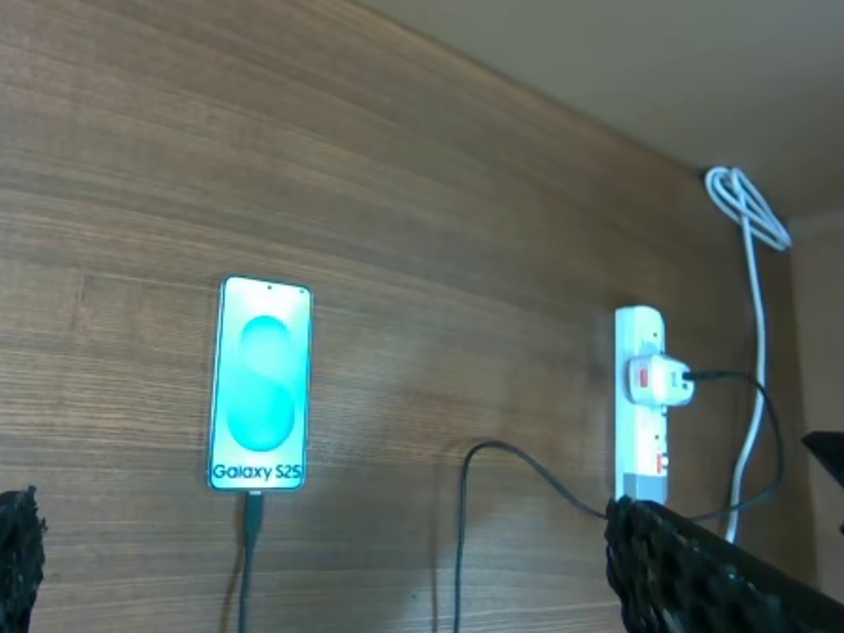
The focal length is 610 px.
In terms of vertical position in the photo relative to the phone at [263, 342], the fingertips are further down.
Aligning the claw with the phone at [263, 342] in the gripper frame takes 52 mm to the left and 140 mm down.
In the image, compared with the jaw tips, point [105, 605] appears lower.
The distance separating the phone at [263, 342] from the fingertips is 343 mm.
